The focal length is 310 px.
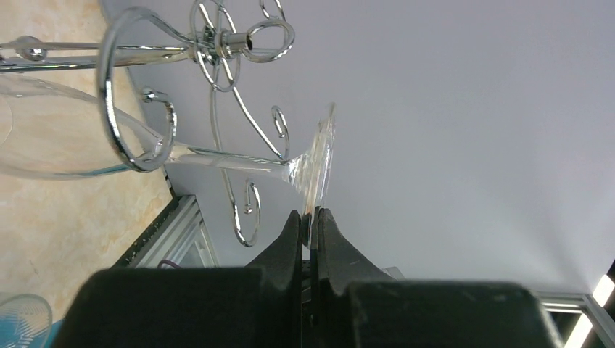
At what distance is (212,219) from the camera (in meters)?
0.789

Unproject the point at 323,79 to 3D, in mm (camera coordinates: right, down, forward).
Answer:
(19, -171, 565)

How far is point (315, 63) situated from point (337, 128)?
128 millimetres

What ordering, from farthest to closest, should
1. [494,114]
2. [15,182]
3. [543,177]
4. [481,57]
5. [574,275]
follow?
[574,275] > [543,177] > [494,114] > [481,57] > [15,182]

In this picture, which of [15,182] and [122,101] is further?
[122,101]

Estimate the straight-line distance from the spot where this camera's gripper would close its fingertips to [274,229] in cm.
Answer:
64.4

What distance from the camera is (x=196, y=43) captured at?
0.193 m

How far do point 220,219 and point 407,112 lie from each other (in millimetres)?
510

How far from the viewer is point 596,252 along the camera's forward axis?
2.201ft

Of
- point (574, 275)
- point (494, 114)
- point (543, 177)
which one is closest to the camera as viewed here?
point (494, 114)

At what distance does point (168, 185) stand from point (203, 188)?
80 millimetres

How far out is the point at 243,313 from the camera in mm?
31

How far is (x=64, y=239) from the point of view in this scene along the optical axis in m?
0.430

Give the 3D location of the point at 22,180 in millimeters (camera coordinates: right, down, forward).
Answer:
(-354, 7, 379)

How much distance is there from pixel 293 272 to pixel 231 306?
0.046 metres

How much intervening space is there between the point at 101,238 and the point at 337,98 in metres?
0.459

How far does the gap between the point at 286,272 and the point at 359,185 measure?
0.600 m

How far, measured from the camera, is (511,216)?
0.650 meters

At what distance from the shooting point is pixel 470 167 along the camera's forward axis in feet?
1.990

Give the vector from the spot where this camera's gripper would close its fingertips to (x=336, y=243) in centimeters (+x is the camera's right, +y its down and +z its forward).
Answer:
(0.7, 0.3, -5.0)

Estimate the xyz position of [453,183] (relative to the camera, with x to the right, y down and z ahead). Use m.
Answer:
(0.284, 0.020, 0.630)

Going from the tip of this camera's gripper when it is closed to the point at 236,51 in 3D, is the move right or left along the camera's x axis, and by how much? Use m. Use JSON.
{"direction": "left", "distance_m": 0.048}

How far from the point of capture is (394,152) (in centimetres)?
61.3

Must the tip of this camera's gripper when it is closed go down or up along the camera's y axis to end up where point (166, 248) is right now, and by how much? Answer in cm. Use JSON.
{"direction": "down", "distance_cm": 13.3}

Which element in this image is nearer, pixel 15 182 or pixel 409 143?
pixel 15 182

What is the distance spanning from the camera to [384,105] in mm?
570
